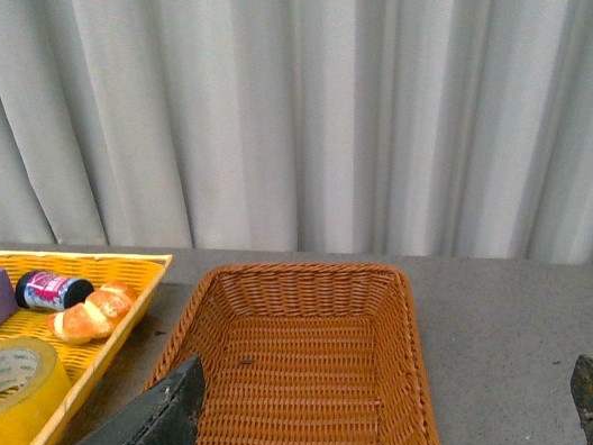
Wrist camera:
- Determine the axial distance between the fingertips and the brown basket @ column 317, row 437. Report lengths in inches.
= 7.7
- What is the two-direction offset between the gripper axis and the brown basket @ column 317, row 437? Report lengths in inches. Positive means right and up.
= [-1.2, -10.5]
